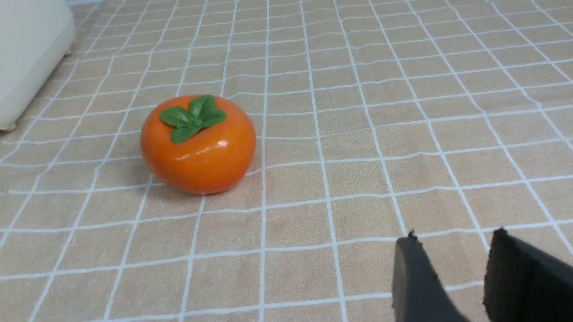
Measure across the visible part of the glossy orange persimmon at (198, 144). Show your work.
Real size ≈ 8.3 cm
Endpoints: (140, 144), (255, 144)
Apparent size = 255 − 140 = 115 px
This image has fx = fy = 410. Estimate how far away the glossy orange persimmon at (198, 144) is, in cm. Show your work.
Depth = focal length × real size / apparent size = 410 × 8.3 / 115 = 29.6 cm
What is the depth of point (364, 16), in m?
0.524
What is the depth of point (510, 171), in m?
0.304
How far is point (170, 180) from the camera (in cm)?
29.3
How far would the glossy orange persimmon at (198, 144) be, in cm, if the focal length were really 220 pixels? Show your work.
Depth = focal length × real size / apparent size = 220 × 8.3 / 115 = 15.9 cm
